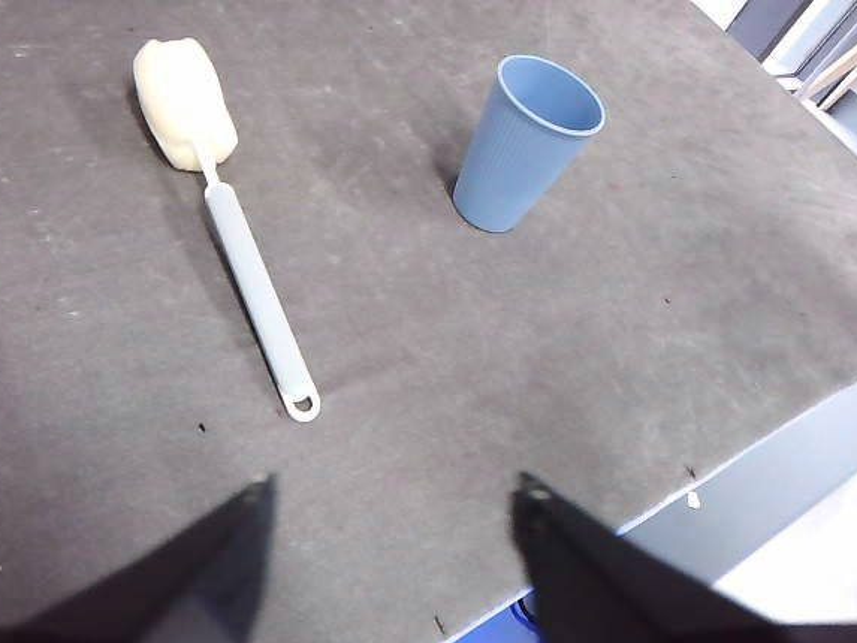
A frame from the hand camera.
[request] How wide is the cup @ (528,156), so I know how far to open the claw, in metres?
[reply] approx. 0.070 metres
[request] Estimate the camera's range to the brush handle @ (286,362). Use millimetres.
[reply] approx. 381 millimetres
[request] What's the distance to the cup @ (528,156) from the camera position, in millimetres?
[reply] approx. 453 millimetres
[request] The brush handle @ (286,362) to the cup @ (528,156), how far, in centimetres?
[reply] approx. 21.6 centimetres
